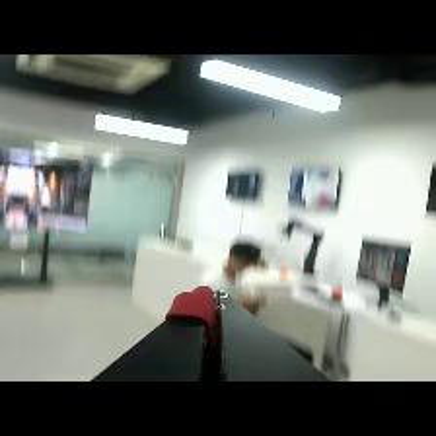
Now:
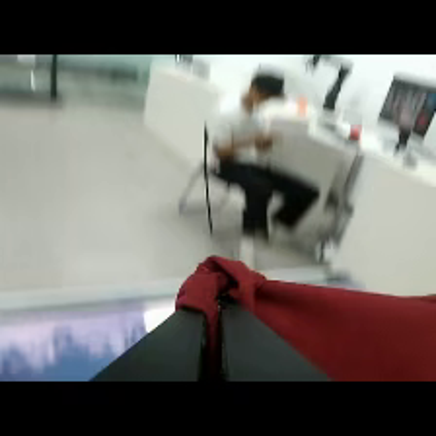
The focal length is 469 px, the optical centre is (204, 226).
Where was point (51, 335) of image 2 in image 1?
out of view
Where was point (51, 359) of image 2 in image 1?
out of view
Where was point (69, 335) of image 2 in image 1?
out of view
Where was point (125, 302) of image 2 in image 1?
out of view
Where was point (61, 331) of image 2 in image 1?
out of view
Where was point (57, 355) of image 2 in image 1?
out of view
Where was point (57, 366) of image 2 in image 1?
out of view
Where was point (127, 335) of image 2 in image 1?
out of view
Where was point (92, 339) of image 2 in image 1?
out of view
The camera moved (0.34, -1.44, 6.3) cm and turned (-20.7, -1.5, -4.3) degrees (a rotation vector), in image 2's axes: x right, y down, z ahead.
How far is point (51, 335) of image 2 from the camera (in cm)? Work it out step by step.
Same point in image 1: out of view, so can't triangulate
Estimated depth: about 96.5 cm
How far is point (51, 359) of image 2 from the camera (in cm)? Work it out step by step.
Same point in image 1: out of view, so can't triangulate
Estimated depth: about 90.6 cm
